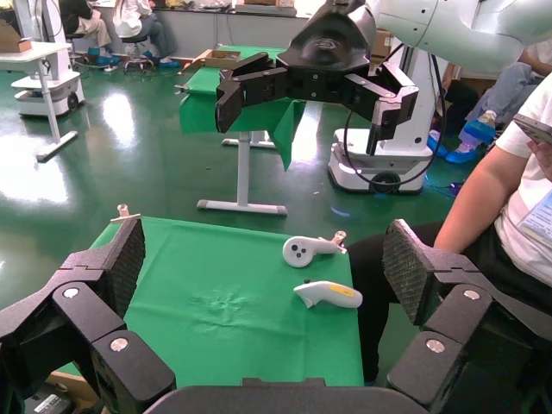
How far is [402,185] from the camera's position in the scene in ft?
8.288

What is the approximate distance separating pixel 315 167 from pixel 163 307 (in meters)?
2.257

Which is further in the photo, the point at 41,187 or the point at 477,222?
the point at 41,187

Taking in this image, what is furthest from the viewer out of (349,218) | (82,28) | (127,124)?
(82,28)

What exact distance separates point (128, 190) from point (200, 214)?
22.50 inches

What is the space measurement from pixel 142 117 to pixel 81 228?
174.0cm

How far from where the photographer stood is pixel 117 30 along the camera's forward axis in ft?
15.385

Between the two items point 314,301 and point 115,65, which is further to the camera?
point 115,65

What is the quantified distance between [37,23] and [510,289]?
3.744 meters

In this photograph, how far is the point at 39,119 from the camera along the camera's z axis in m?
3.216

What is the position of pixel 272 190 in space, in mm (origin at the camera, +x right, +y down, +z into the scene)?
(-31, -111, 2513)

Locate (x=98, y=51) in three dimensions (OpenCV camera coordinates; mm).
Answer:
(-2424, -2135, 4933)

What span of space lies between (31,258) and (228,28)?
410.7cm

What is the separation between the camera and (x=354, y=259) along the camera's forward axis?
868 mm

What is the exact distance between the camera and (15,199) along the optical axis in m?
2.194

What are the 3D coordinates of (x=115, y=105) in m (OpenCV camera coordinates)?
(-1.623, -1.024, 3.656)

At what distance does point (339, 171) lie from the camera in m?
2.528

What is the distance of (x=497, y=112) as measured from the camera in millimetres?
2674

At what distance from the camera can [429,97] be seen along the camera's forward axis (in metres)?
2.287

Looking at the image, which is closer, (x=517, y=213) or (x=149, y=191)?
(x=517, y=213)

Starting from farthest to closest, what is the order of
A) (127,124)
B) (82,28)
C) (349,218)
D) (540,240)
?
(82,28)
(127,124)
(349,218)
(540,240)

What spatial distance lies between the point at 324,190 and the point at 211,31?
3.435 meters

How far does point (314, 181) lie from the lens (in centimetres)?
265.3
